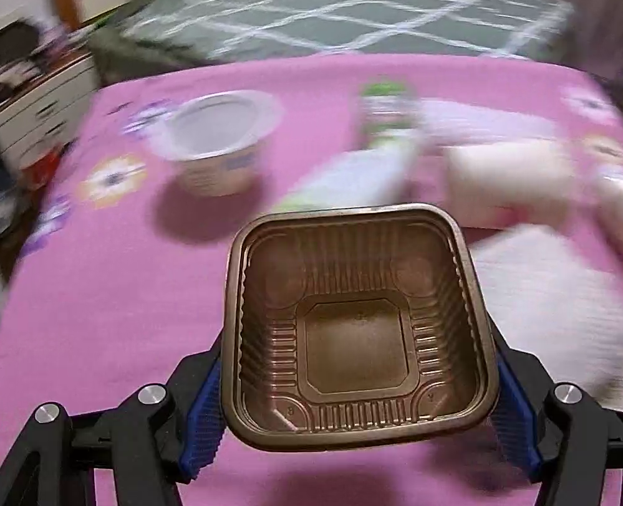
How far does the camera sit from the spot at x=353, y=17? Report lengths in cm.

110.2 centimetres

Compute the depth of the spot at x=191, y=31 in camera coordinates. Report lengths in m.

1.119 metres

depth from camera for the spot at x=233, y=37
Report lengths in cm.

102.2 centimetres

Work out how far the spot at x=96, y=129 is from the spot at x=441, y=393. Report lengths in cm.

42.7 centimetres

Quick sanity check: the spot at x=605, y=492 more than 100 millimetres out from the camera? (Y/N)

Y

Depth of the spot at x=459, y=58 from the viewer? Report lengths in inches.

15.3 inches

